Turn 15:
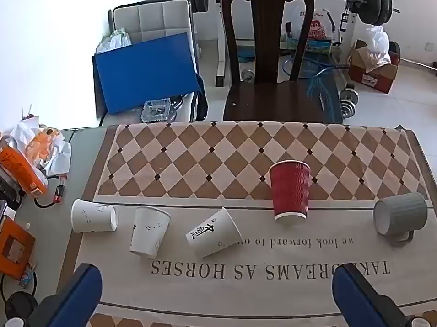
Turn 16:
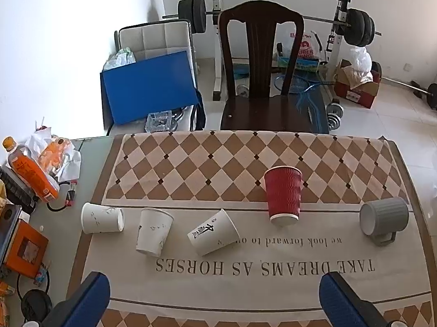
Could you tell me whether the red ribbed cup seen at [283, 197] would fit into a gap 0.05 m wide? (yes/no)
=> no
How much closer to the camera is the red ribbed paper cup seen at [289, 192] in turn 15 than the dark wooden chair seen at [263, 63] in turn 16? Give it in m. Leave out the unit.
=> 0.655
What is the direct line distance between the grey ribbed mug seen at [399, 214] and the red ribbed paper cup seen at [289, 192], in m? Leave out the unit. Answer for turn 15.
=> 0.242
